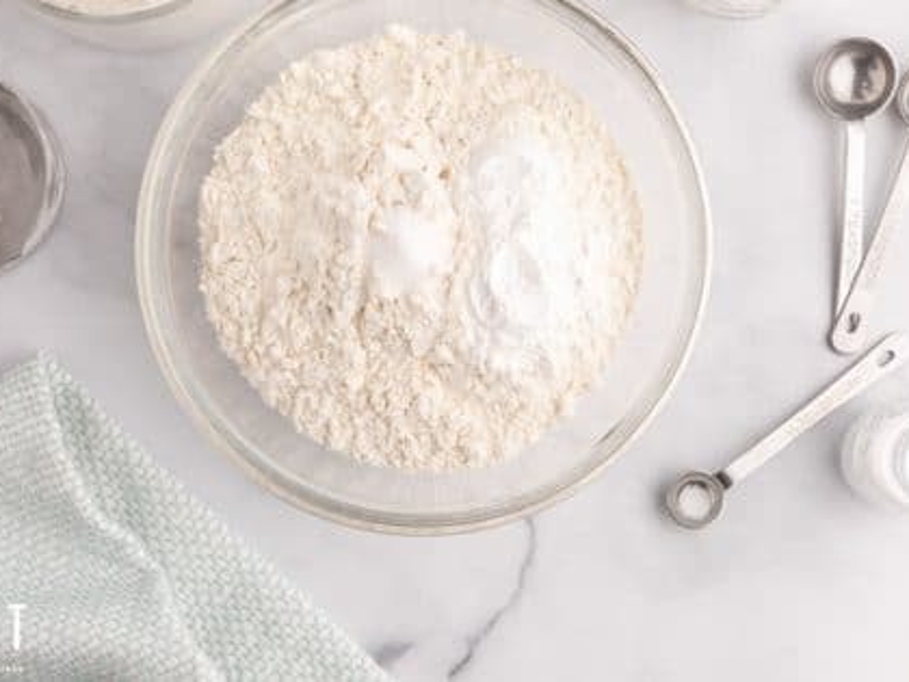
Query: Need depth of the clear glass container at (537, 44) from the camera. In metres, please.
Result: ~0.653 metres
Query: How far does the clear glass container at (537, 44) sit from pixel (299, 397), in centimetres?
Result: ~15.8 centimetres
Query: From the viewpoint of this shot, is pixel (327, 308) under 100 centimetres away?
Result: yes
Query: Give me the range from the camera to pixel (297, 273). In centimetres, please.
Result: ~58.4 centimetres
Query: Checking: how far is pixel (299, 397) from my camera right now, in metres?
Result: ~0.603 metres
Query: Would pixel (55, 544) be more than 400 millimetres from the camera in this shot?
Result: yes
